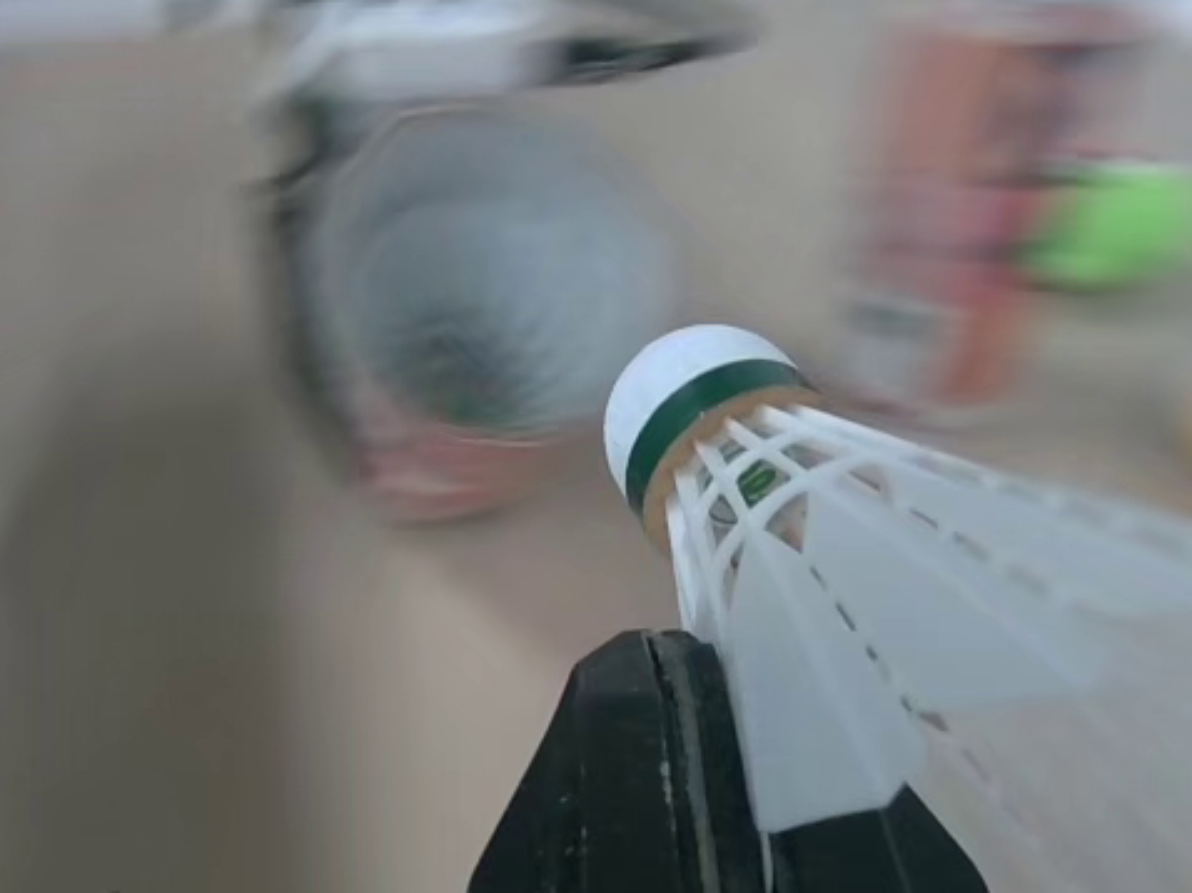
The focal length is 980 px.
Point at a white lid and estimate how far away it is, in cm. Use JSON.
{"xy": [689, 352], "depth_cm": 11.7}
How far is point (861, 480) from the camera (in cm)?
10.3
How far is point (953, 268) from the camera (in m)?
0.31
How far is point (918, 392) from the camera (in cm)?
34.2
